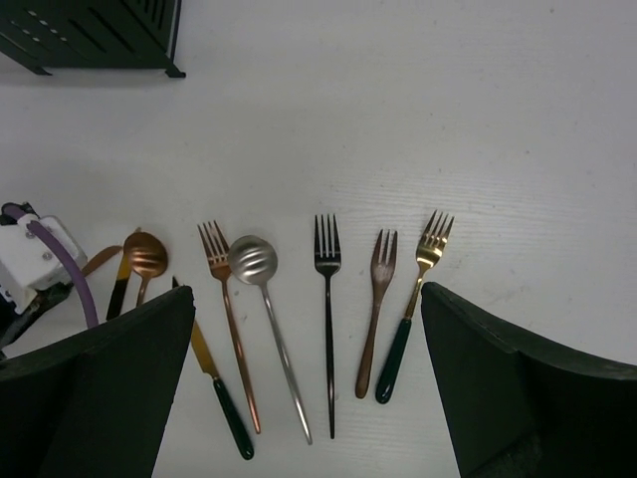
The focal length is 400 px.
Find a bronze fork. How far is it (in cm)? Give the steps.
Position in the image: (383, 263)
Edge pixels: (356, 397), (389, 231)
Span in the image = sqrt((389 - 356)**2 + (397 - 231)**2) = 169 px
Real span ~ 16.3 cm
Depth = focal length * real span / span in the image = 400 * 16.3 / 169 = 38.6 cm
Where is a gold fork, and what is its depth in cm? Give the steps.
Position in the image: (434, 238)
Edge pixels: (376, 398), (442, 214)
Span in the image = sqrt((442 - 376)**2 + (398 - 214)**2) = 195 px
Real span ~ 18.9 cm
Depth = focal length * real span / span in the image = 400 * 18.9 / 195 = 38.8 cm
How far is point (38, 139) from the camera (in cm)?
45.2
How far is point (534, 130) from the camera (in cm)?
38.9
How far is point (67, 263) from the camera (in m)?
0.267
